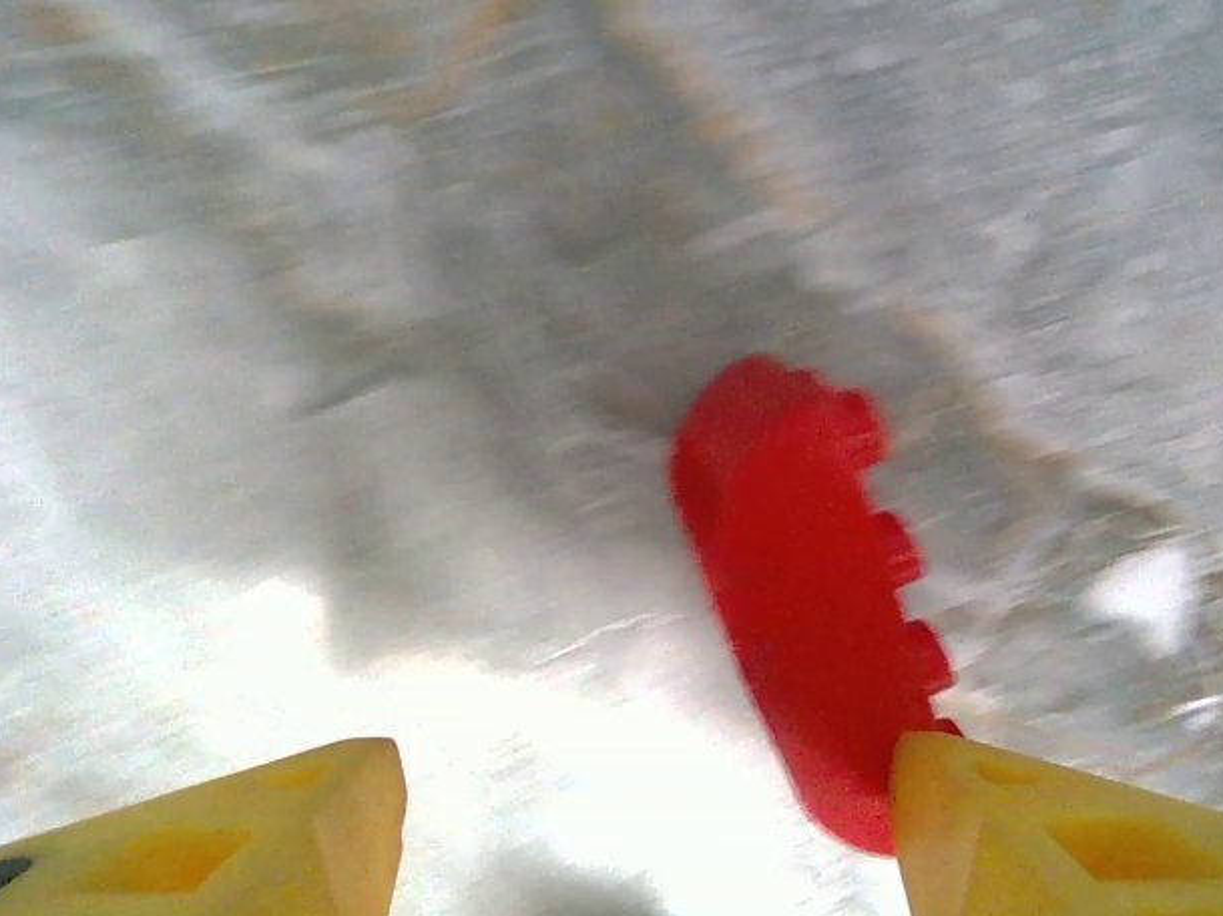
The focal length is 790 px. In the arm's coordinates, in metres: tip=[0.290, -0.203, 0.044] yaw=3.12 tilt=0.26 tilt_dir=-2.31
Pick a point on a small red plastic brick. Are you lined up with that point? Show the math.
Small red plastic brick: at (804, 561)
Where the gripper would land: (610, 662)
Error right in the picture ≈ 0.019 m
Error up in the picture ≈ 0.025 m
Picture right, in the arm's axes = (cos(yaw), sin(yaw)) = (cos(3.12), sin(3.12)) = (-1.000, 0.022)
Picture up, in the arm's axes = (-sin(yaw), cos(yaw)) = (-0.022, -1.000)
Move = error right × picture right + error up × picture up = 0.019 × (-1.000, 0.022) + 0.025 × (-0.022, -1.000) = (-0.020, -0.025) m
Goal = tip + move = (0.290, -0.203) + (-0.020, -0.025) = (0.270, -0.228) m
Distance to move = √((-0.020)² + (-0.025)²) = 0.032 m
Lined up (within 0.02 m)? 0.032 ≥ 0.02, so no
